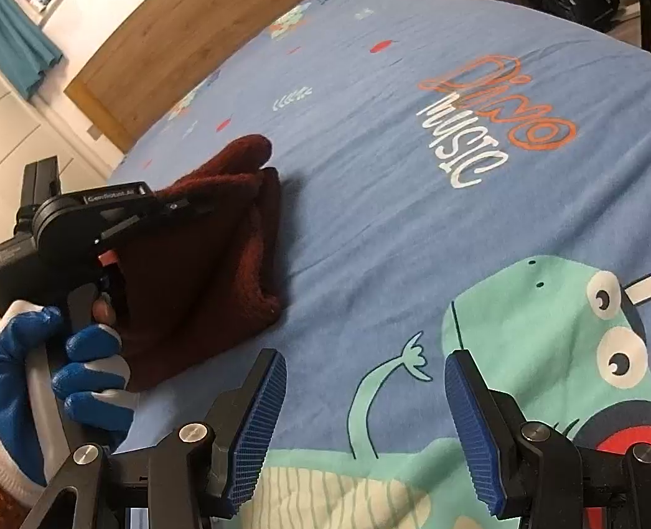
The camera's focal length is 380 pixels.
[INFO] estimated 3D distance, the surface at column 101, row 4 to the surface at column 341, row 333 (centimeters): 203.6
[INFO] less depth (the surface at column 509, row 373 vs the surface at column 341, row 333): surface at column 509, row 373
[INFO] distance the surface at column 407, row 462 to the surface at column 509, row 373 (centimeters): 6.9
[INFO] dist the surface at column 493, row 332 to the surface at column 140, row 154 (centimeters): 146.1
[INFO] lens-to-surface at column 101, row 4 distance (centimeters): 132.8
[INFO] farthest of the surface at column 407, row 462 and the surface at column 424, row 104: surface at column 424, row 104
